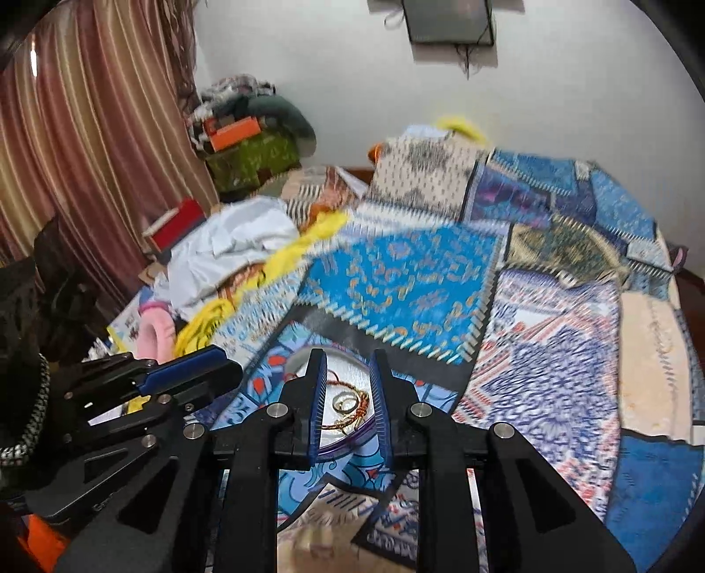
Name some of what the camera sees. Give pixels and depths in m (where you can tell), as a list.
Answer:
- curtain [66,176]
- bedspread [409,282]: 0.315 m
- red-and-gold cord bracelet [347,389]

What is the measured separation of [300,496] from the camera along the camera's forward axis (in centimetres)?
16.9

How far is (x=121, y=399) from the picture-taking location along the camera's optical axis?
11.1 centimetres

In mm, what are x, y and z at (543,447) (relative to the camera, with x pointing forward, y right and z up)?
(129, 141, -109)

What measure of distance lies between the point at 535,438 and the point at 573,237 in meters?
0.374

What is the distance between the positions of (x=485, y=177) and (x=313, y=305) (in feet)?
1.597

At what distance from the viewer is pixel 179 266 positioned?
0.714 metres

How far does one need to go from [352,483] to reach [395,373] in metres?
0.111

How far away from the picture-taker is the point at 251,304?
14.08 inches

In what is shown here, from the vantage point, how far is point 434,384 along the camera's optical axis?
0.229 meters

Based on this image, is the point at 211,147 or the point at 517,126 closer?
the point at 517,126

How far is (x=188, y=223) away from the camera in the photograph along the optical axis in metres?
1.021

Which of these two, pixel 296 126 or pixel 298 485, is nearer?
pixel 298 485

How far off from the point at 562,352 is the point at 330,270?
270mm

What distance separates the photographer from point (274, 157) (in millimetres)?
1463

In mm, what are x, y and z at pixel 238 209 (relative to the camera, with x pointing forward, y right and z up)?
(878, -368, 288)

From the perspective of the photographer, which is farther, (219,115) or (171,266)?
(219,115)

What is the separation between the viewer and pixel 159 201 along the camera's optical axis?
1387mm
